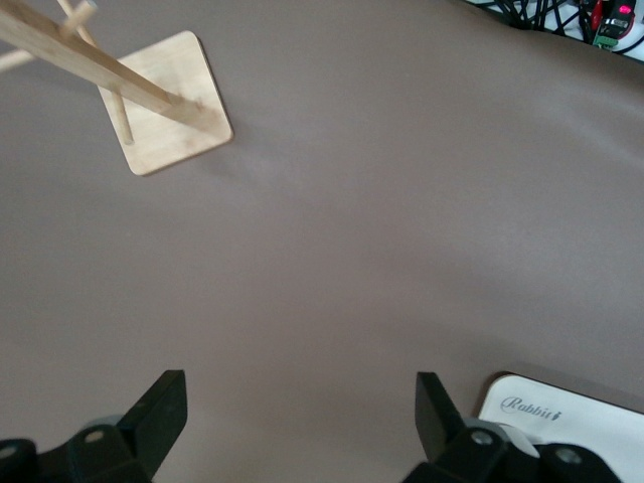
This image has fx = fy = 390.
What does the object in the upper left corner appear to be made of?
It appears to be made of light-coloured wood.
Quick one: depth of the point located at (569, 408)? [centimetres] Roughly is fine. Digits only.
57
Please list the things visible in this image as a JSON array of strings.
["wooden stand with pegs", "white object marked Rabbit", "black gripper fingers", "dark cables", "electronic components with a red light", "greyish-brown surface"]
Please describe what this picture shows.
The picture shows a plain greyish-brown surface with a wooden stand with pegs at the upper left, a white object marked "Rabbit" at the lower right, electronics with dark cables at the upper right, and two black gripper fingers at the bottom edge.
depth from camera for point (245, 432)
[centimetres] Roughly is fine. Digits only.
61
